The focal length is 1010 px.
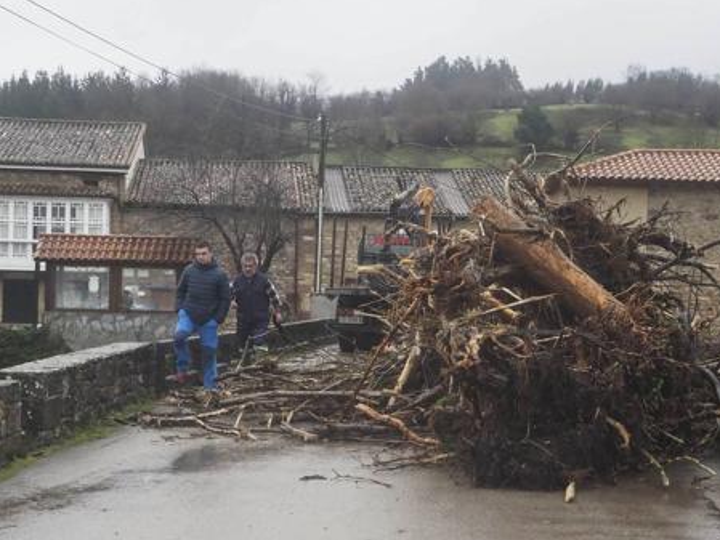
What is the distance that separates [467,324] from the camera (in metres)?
7.56

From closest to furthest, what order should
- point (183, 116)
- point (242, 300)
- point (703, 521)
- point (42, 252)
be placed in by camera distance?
1. point (703, 521)
2. point (242, 300)
3. point (42, 252)
4. point (183, 116)

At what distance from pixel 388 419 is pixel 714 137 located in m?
59.2

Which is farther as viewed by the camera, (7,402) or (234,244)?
(234,244)

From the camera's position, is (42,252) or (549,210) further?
(42,252)

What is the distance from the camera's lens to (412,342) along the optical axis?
8.99m

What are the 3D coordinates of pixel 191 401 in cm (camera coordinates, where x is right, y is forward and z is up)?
(-177, 1069, -139)

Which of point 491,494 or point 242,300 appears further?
point 242,300

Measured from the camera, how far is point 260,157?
5133 centimetres

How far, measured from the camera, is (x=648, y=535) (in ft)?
18.4

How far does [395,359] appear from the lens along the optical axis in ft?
31.2

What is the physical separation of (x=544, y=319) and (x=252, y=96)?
4332 centimetres

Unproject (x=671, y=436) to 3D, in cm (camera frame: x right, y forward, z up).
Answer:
(242, 776, -130)

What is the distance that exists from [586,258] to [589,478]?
2.49 metres

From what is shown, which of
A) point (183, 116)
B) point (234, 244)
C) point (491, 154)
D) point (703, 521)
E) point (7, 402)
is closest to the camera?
point (703, 521)

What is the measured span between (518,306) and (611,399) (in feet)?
4.30

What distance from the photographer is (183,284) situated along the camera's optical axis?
1161 cm

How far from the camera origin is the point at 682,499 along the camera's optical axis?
6.63m

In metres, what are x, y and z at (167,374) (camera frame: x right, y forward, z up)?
(-2.30, 12.15, -1.25)

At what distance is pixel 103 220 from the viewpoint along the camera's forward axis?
1708 inches

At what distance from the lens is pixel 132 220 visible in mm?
44041

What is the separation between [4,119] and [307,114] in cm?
1398

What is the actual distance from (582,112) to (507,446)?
6950cm
